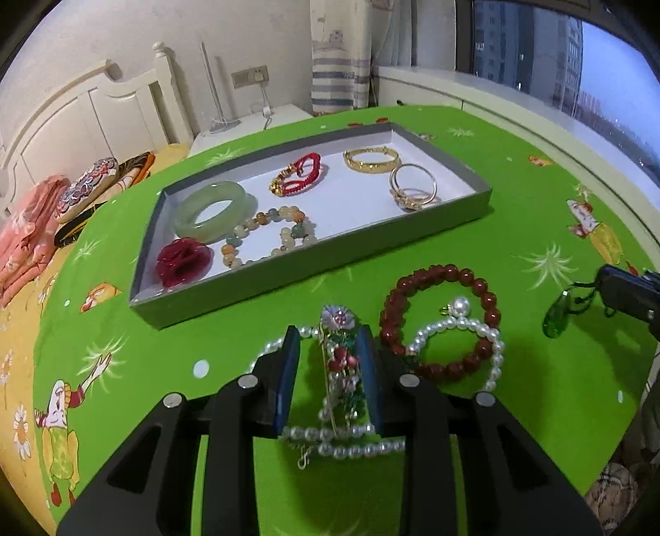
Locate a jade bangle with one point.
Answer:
[210,210]

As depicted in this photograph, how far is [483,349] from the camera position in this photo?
0.386 ft

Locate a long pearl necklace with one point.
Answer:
(351, 447)

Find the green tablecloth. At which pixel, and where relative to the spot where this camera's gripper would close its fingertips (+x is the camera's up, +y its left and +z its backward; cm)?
(516,231), offset (7.0, -16.8, -5.1)

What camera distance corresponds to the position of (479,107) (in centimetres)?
38.6

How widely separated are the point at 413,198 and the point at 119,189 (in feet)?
3.296

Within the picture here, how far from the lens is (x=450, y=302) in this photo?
14.9cm

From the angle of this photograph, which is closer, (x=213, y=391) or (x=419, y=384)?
(x=419, y=384)

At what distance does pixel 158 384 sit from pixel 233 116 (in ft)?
4.226

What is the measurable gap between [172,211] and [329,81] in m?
0.893

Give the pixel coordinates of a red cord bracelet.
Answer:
(299,177)

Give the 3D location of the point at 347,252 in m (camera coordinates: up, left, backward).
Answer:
(0.012, -0.012, -0.165)

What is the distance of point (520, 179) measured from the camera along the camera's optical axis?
0.770 ft

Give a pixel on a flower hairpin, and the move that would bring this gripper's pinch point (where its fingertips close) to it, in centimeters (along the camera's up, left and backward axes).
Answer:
(340, 355), offset (-0.7, -0.6, 0.7)

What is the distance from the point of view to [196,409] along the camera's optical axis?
0.068 m

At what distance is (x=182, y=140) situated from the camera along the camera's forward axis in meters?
0.976

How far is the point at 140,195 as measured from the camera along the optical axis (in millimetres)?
310

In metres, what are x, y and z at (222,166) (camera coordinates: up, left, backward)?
(0.116, 0.118, -0.247)

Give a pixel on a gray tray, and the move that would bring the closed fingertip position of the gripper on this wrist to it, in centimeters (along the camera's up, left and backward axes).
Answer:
[264, 285], offset (2.6, 4.1, -3.0)

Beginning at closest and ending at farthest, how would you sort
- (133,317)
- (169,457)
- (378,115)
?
1. (169,457)
2. (133,317)
3. (378,115)

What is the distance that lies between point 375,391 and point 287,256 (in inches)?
3.76

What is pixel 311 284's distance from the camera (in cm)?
16.9

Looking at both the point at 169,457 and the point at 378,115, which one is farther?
the point at 378,115
